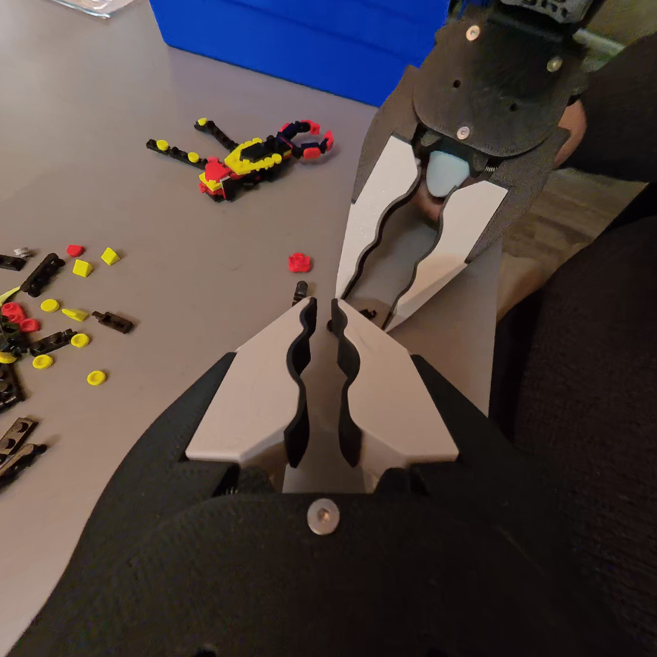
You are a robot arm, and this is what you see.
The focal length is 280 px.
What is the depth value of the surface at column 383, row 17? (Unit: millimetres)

244mm

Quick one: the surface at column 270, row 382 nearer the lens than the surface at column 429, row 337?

Yes

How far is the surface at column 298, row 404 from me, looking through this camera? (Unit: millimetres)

76mm

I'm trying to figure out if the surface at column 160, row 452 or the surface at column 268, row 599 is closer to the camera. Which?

The surface at column 268, row 599

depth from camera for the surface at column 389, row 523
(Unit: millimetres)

49mm

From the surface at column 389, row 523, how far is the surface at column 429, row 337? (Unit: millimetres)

167mm

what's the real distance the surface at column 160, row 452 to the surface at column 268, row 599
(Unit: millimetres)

40mm

